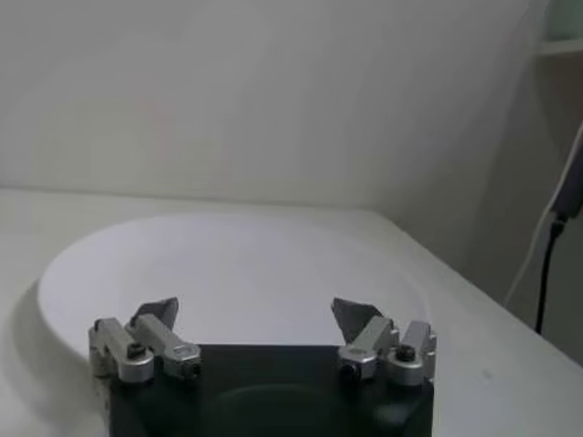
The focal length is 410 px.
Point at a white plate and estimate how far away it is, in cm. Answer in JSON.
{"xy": [256, 271], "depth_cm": 41.0}
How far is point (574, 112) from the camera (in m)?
0.663
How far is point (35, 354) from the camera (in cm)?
26.7
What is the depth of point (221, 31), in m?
0.595
